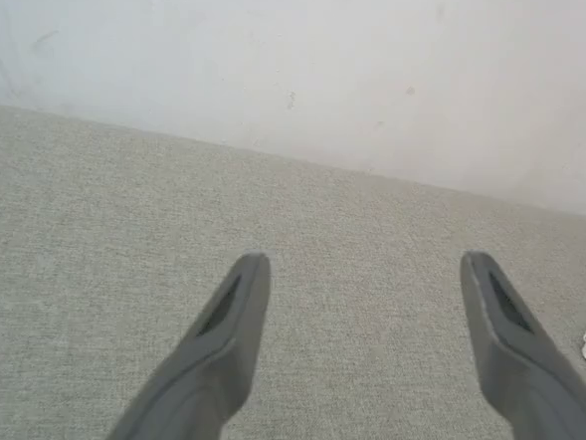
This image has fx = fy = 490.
- Give me the depth of the spot at <137, 248>. (Unit: centimeters) Leave out the unit.
= 28.1
- Give me the depth of the spot at <283, 400>. (Unit: centimeters) Leave out the unit.
= 22.7
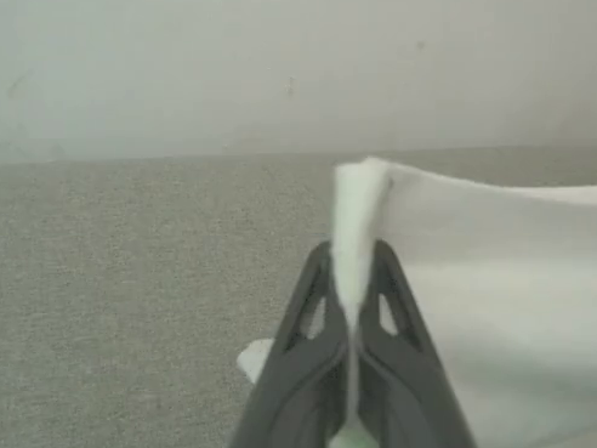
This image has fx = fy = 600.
- Give me the depth of the spot at <38, 361>. (Unit: centimeters) Leave out the unit.
= 27.8
- Give me the depth of the spot at <546, 71>. (Unit: centimeters) Leave out the unit.
= 62.6
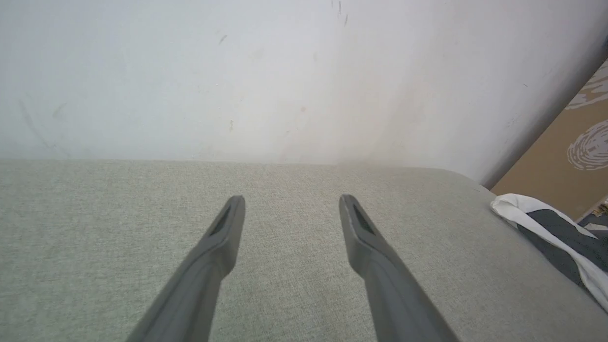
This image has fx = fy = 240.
- Give me the depth of the garment @ <553, 227>. (Unit: centimeters) Leave out the unit.
= 32.1
- Give me the depth of the spot at <206, 16>. (Unit: centimeters) Leave out the unit.
= 30.2
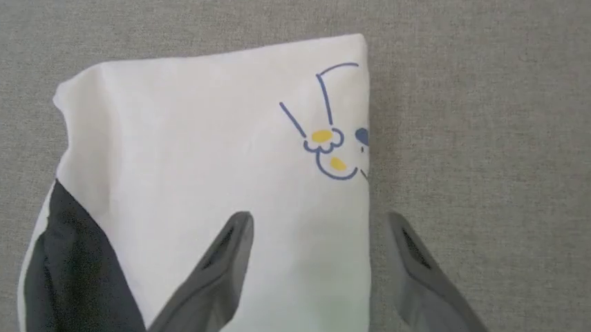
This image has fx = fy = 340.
- Give me the depth of the spot at <326, 258>. (Unit: centimeters) Leave out the unit.
= 14.0
- Give me the depth of the spot at <30, 287>. (Unit: centimeters) Leave out the unit.
= 16.3
